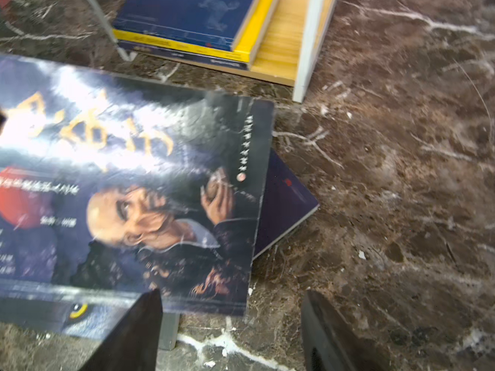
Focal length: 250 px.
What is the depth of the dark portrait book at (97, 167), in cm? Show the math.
Physical span ≈ 15.4 cm
Opposite edges: (78, 301), (111, 74)
Span in the image = √((111 - 78)² + (301 - 74)²) = 229 px
Distance from the camera = focal length · physical span / span in the image = 250 · 15.4 / 229 = 16.8 cm
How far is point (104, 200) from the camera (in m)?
0.182
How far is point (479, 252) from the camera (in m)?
0.235
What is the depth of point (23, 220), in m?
0.181
